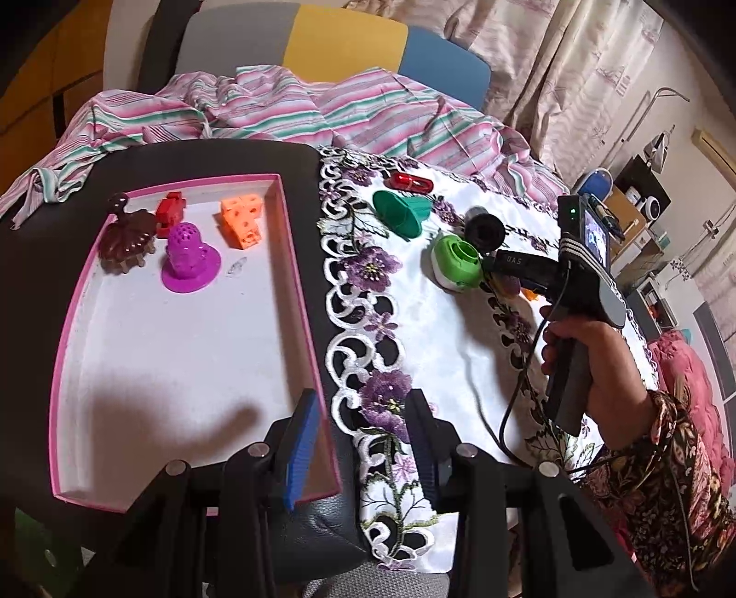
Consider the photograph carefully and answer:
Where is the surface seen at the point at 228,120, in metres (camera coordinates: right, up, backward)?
(-0.296, 0.447, -0.459)

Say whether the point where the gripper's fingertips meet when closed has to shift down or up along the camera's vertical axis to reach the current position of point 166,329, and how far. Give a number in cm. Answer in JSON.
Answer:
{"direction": "up", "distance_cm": 2.9}

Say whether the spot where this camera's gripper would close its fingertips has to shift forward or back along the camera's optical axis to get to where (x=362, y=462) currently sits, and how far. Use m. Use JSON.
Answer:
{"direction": "forward", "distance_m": 0.039}

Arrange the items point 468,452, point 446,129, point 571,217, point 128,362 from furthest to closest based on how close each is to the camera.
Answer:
point 446,129 → point 571,217 → point 128,362 → point 468,452

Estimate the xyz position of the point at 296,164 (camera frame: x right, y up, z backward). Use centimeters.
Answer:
(-9.6, 23.2, -36.3)

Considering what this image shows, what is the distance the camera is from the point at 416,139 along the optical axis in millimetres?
591

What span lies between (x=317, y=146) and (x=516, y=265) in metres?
0.379

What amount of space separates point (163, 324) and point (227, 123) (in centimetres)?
54.5

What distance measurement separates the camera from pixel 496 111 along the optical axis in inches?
37.12

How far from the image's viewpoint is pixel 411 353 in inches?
8.84

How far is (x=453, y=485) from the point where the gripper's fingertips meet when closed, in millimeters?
70

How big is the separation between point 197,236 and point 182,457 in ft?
0.523

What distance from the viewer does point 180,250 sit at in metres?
0.177

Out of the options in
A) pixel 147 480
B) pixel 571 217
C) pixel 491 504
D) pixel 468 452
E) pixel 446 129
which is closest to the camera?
pixel 491 504

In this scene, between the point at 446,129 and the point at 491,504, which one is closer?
the point at 491,504

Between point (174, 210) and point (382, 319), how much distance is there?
226mm

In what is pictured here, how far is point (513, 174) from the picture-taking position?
57.6 centimetres

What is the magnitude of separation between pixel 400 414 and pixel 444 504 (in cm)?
12.8

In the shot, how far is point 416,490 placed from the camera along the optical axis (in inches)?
6.50

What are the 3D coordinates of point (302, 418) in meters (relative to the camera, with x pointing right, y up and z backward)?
(-0.021, -0.035, -0.096)

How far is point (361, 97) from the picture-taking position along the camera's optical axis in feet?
1.865

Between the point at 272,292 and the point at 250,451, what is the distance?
0.163m

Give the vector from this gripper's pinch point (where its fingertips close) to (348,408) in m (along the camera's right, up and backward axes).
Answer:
(-0.009, -0.026, -0.062)

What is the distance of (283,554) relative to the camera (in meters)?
0.124

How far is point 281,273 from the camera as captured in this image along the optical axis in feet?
0.739

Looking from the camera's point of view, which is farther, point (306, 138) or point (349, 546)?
point (306, 138)

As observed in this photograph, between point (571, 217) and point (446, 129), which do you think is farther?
point (446, 129)
